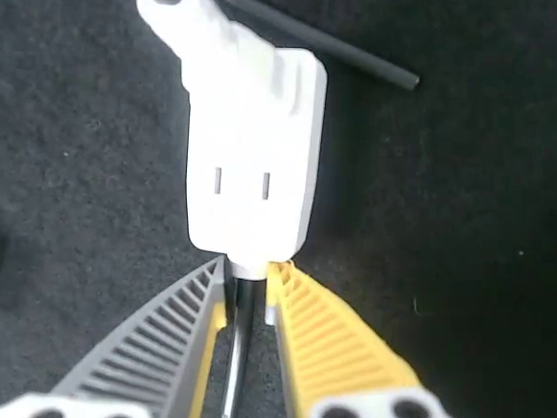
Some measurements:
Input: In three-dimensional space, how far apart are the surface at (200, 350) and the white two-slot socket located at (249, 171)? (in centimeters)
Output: 4.3 centimeters.
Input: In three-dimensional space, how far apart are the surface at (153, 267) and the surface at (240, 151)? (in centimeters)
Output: 5.5 centimeters.
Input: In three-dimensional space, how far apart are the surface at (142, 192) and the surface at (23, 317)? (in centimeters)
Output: 6.4 centimeters.
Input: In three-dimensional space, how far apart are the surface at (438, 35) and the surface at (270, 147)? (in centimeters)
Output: 5.4 centimeters.
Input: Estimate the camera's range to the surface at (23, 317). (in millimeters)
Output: 146 millimeters.
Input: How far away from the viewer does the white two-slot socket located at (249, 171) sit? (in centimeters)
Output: 10.6 centimeters.
